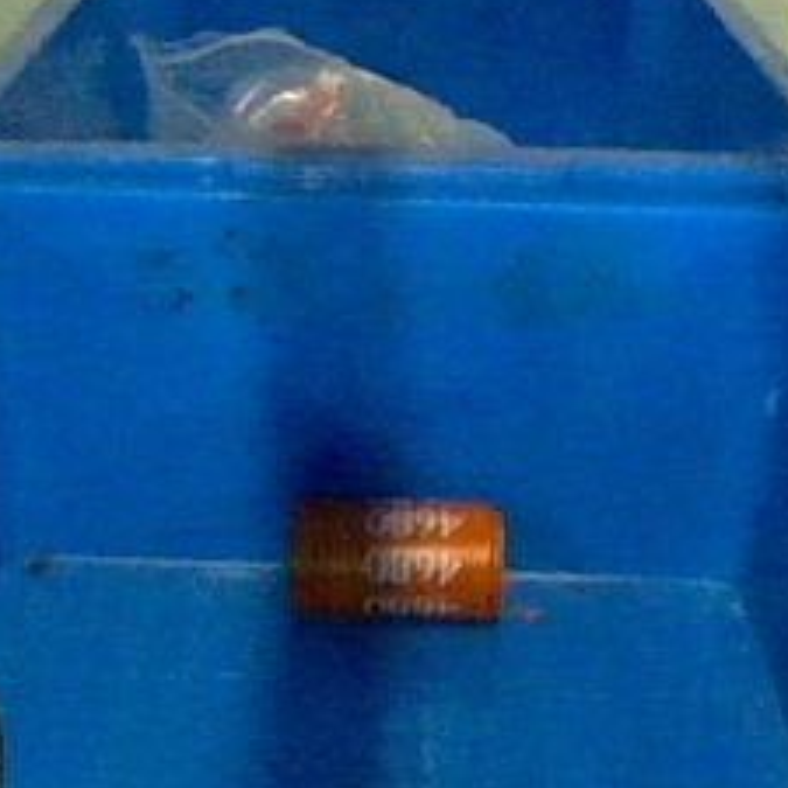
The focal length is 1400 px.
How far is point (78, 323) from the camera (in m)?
0.506
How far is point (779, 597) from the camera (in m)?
0.502
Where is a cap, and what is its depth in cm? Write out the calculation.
Pixel: (401, 558)
Opposite edges: (288, 560), (506, 560)
Apparent size = 506 - 288 = 218 px
Actual size ~ 7.9 cm
Distance from the camera = focal length * actual size / apparent size = 1400 * 7.9 / 218 = 50.7 cm
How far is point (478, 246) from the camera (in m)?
0.491
